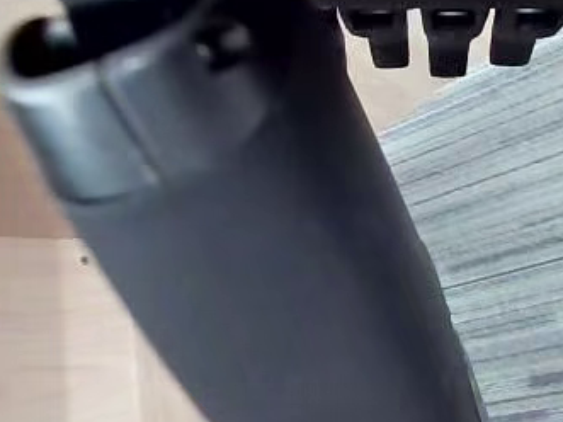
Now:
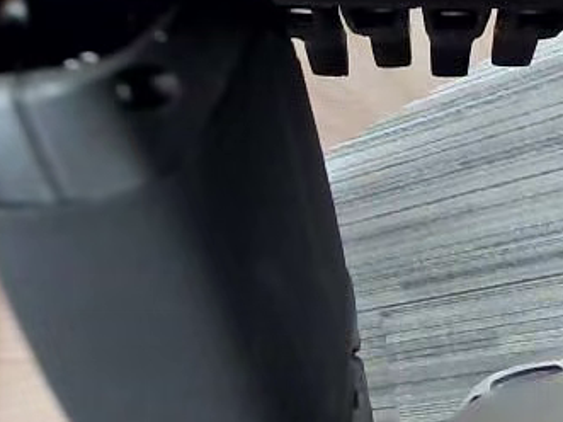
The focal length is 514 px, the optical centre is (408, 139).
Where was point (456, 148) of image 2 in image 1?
[494, 128]
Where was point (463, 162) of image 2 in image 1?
[502, 141]
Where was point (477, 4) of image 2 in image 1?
on the gripper
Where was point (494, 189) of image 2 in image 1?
[536, 165]
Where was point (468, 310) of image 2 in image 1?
[520, 288]
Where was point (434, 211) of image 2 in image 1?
[477, 192]
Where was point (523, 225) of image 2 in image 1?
out of view
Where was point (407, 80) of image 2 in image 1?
hidden
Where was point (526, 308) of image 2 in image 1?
out of view
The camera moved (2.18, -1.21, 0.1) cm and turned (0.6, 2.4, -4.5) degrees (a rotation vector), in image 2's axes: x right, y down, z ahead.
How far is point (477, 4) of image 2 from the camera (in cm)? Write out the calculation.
Same point in image 1: it moves with the camera, so can't triangulate
Depth by eye ~ 7.3 cm
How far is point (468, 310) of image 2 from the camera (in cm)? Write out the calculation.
Same point in image 1: (520, 288)
Lens distortion: small
Without the rotation = (520, 288) rotated by (-0.6, -2.4, 4.5) degrees = (486, 300)
Parallax in x = 486 - 468 = 18 px
Pixels from centre = 486 - 408 = 78 px
Depth = (focal length * move right - pixels from centre * move ahead) / parallax = (514 * 2.18 - 78 * 0.1) / 18 = (1120.52 - 7.8) / 18 = 1112.72 / 18 = 61.8 cm
